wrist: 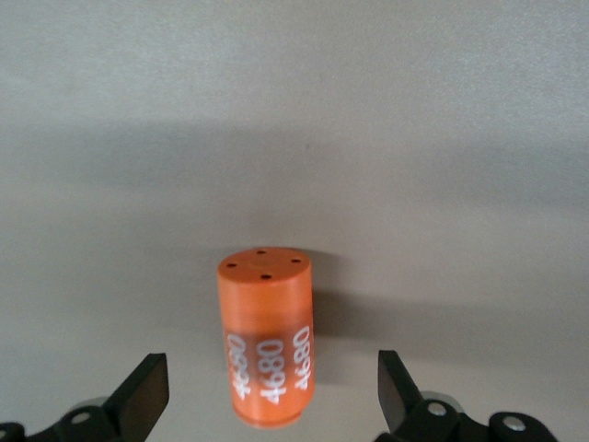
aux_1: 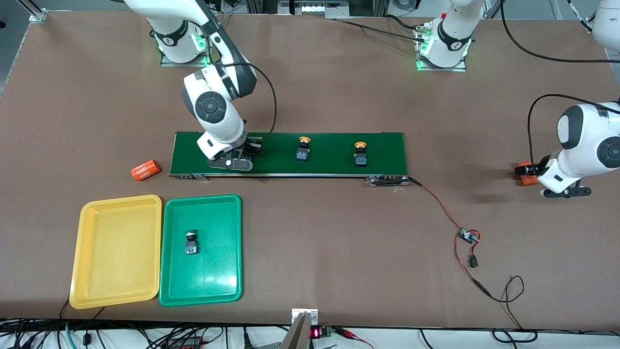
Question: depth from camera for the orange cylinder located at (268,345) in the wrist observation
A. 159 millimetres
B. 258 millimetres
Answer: A

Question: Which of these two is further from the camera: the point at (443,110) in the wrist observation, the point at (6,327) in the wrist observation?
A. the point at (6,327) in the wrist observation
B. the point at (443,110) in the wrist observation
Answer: A

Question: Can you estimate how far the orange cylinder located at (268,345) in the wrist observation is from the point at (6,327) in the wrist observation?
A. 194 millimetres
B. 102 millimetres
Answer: A

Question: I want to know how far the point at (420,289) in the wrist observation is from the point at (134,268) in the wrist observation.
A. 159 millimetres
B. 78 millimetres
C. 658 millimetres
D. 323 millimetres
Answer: A

